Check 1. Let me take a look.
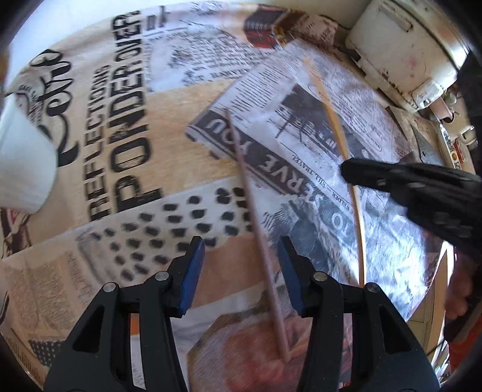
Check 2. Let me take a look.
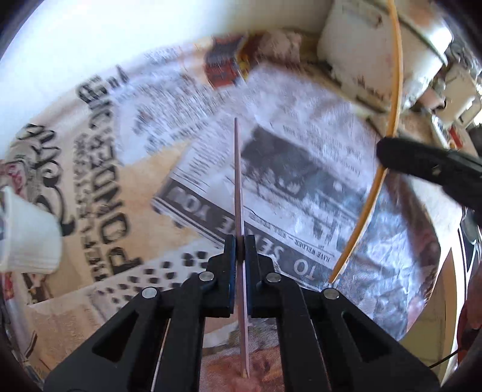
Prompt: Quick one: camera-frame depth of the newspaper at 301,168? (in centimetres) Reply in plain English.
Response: It's 20.1 cm away.

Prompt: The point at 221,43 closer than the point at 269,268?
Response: no

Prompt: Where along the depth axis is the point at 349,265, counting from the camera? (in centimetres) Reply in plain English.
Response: Roughly 16.9 cm from the viewpoint.

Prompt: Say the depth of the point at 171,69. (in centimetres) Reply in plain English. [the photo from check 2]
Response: I'd estimate 24.2 cm.

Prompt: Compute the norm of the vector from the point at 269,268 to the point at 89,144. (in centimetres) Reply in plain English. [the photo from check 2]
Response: They're about 27.2 cm apart.

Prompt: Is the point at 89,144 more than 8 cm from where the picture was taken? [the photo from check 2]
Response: yes

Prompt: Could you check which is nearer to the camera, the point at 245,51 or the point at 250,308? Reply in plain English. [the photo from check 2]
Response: The point at 250,308 sits closer.

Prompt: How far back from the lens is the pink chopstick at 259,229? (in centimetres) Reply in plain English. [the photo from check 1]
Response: About 14.0 cm from the camera.

